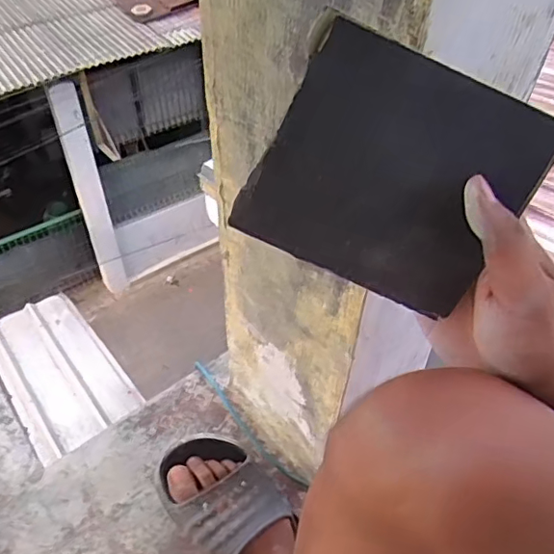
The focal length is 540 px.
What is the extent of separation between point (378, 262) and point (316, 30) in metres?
0.114

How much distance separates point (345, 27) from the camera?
0.761ft

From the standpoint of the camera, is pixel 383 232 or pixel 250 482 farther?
pixel 250 482

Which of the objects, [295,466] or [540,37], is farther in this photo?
[295,466]

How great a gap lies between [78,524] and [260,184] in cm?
53.4

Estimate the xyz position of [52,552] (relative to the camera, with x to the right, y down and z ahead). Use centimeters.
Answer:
(-25.1, 30.9, 60.6)

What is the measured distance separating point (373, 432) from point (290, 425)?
15.14 inches

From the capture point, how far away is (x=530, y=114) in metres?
0.245

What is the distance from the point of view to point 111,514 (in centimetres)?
63.7

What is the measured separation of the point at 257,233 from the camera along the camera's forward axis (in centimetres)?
28.7

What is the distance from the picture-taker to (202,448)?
0.617 m

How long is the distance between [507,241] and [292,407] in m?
0.403

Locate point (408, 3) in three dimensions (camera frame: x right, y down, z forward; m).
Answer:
(0.062, -0.128, 0.256)

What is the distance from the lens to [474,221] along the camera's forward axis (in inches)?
9.83

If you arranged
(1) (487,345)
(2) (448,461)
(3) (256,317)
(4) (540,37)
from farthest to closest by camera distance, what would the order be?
(3) (256,317), (4) (540,37), (1) (487,345), (2) (448,461)

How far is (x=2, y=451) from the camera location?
0.689 metres

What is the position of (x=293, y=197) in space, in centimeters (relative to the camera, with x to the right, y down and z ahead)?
(0.8, -3.9, 26.9)

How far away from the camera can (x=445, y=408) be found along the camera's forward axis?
0.852 ft

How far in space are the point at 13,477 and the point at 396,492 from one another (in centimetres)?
58.1

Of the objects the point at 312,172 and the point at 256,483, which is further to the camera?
the point at 256,483

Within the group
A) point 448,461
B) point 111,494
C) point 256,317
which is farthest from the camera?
point 111,494

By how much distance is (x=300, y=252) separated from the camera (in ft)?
0.940

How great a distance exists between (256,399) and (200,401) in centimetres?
9.4
